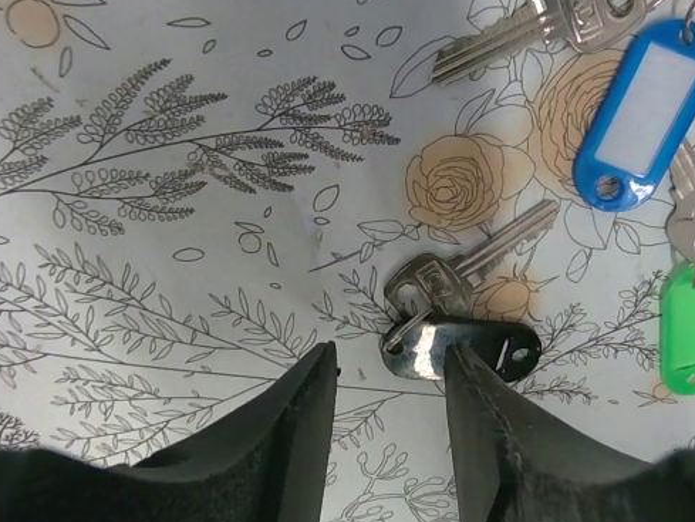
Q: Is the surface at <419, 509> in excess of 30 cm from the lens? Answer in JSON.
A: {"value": false}
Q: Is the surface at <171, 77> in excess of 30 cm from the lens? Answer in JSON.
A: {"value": false}
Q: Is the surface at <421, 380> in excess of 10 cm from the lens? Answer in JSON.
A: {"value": true}
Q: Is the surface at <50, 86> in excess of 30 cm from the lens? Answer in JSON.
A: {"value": false}
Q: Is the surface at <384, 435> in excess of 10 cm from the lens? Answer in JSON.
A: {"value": true}
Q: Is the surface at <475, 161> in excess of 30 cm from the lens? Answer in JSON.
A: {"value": false}
